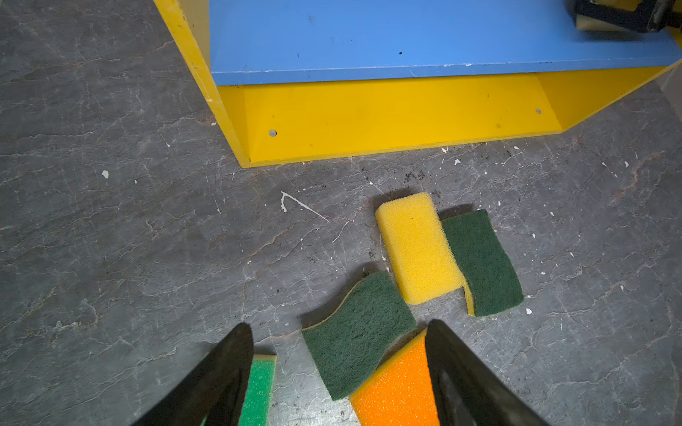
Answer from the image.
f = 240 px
On which side of the gripper's jaws does the plain yellow rectangular foam sponge at pixel x=427, y=272 appear in the photo, left or right?
A: right
B: left
A
Does a leftward translation of the gripper move it toward the orange sponge at pixel x=394, y=398?
A: Yes
B: No
B
Direction in the image for moving the orange sponge at pixel x=394, y=398 to the plain yellow rectangular foam sponge at pixel x=427, y=272? Pick up or down.
A: down
B: up
B
